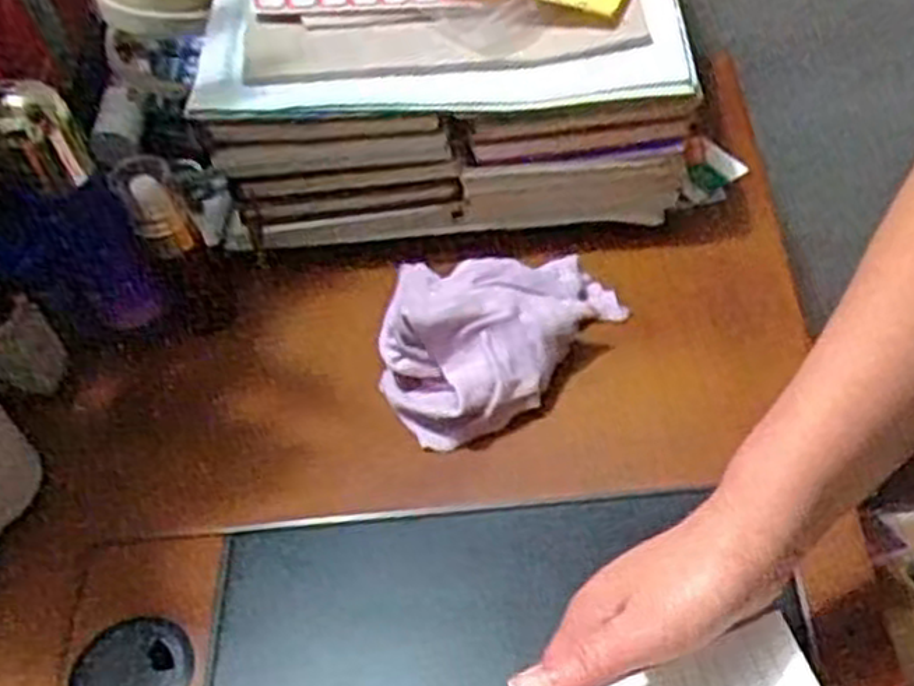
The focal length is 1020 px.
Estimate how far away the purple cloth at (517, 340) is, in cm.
62.7
